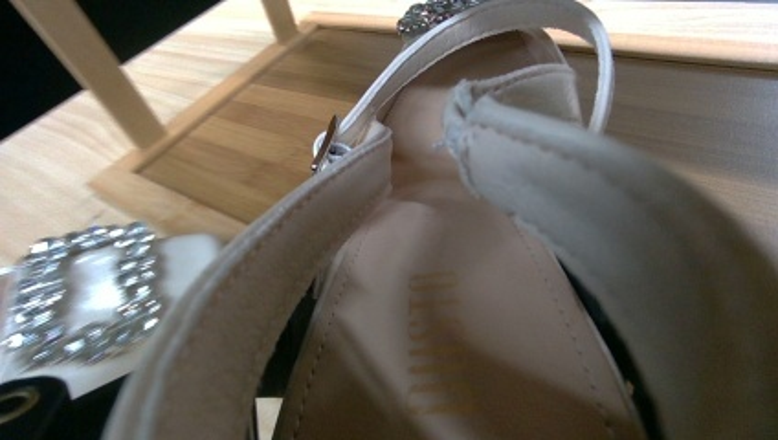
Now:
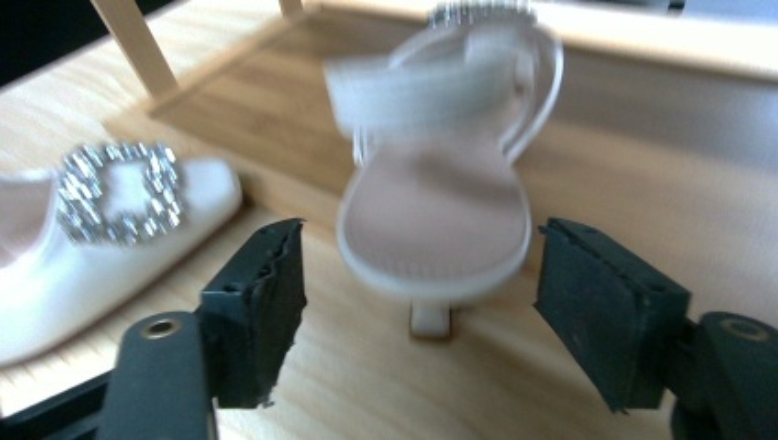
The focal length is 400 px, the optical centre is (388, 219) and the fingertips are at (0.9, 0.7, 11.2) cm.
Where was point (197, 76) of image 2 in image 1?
[186, 118]
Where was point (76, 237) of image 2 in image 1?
[29, 357]
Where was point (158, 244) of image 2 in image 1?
[133, 350]
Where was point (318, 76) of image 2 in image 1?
[316, 108]
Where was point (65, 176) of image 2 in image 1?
[23, 283]
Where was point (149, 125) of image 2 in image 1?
[136, 182]
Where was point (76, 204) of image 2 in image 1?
[31, 317]
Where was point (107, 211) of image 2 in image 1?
[68, 319]
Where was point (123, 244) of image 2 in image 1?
[89, 359]
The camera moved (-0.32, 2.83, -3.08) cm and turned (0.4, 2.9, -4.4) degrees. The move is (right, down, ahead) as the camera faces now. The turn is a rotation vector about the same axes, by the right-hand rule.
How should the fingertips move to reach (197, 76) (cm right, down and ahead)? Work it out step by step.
Same point in image 1: (186, 118)
Lens distortion: small
Without the rotation = (186, 118) rotated by (-0.4, -2.9, 4.4) degrees = (169, 102)
Parallax in x = 169 − 197 = -28 px
Pixels from centre = 169 − 388 = -219 px
Depth = (focal length × move right − pixels from centre × move ahead) ÷ parallax = (400 × (-0.32) − (-219) × (-3.08)) ÷ (-28) = (-128 − 674.52) ÷ (-28) = -802.52 ÷ (-28) = 28.7 cm
Right of the camera ≈ -13.8 cm
Down from the camera ≈ -10.4 cm
From the fingertips = (right, down, depth) − fingertips = (-13.8, -10.4, 28.7) − (0.9, 0.7, 11.2) = (-14.7, -11.1, 17.5) cm
Would closing now pinch that exact spot? no
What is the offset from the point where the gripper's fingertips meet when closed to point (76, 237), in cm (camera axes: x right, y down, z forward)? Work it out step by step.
Same point in image 1: (29, 357)
Lens distortion: small
Without the rotation = (29, 357) rotated by (-0.4, -2.9, 4.4) degrees = (-21, 337)
Parallax in y = 337 − 237 = 100 px
Pixels from centre = 337 − 219 = 118 px
Depth = (focal length × move down − pixels from centre × move ahead) ÷ parallax = (400 × 2.83 − 118 × (-3.08)) ÷ 100 = (1132 − (-363.44)) ÷ 100 = 1495.44 ÷ 100 = 15.0 cm
Right of the camera ≈ -11.9 cm
Down from the camera ≈ 0.7 cm
From the fingertips = (right, down, depth) − fingertips = (-11.9, 0.7, 15.0) − (0.9, 0.7, 11.2) = (-12.8, 0.0, 3.8) cm
Would closing now pinch that exact spot? no
